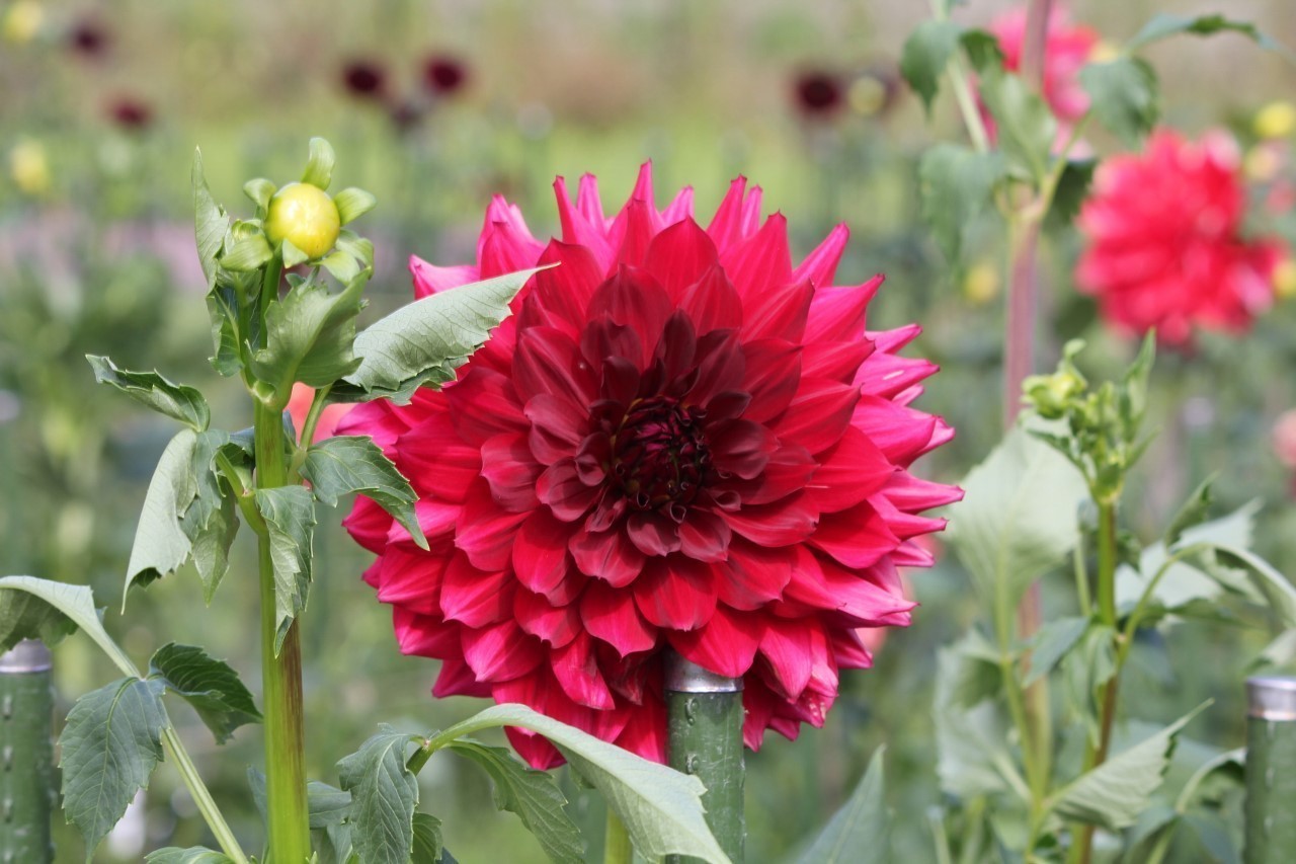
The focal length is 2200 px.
For a two-finger grasp, how wide is the thick green stalk near (278, 678), in cm?
0.9 cm
What does the green metal stake near (709, 744) measure across?
A) 3.6 cm
B) 2.0 cm
B
Estimate the dahlia flower head near (656, 471)'s real width, not how big it looks in the image.
A) 5.1 cm
B) 16.1 cm
C) 9.1 cm
B
Let's figure out how wide the dark red flower center is.
A) 3.0 cm
B) 4.9 cm
A
